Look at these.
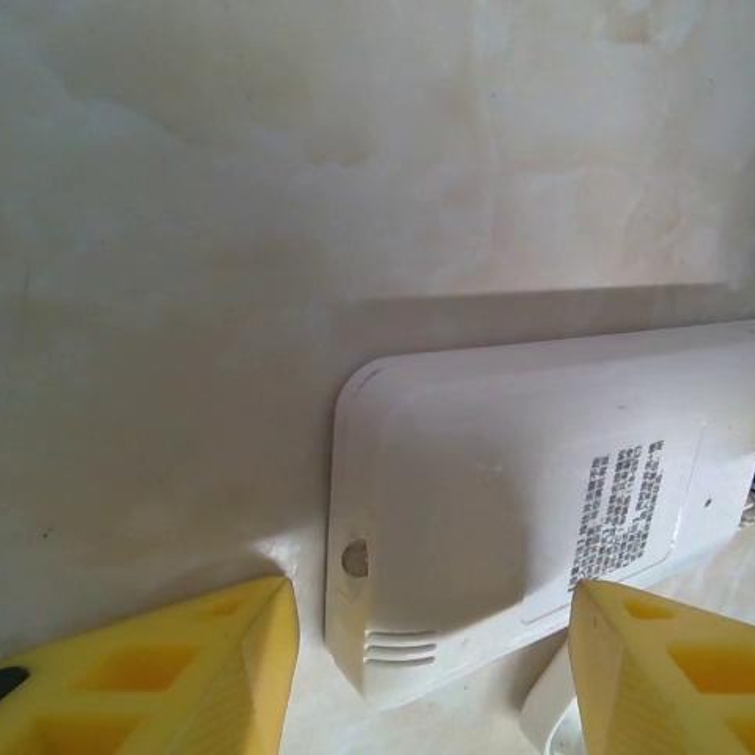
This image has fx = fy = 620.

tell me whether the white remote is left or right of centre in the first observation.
right
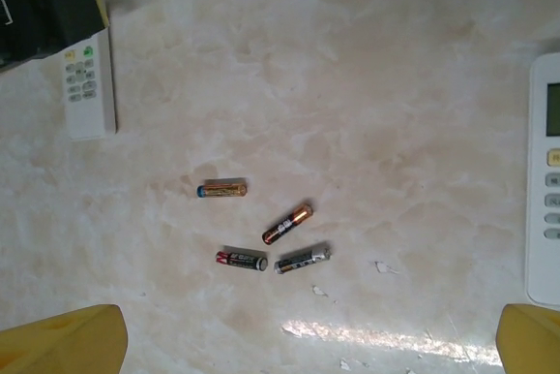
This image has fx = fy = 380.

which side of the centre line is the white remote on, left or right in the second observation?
left
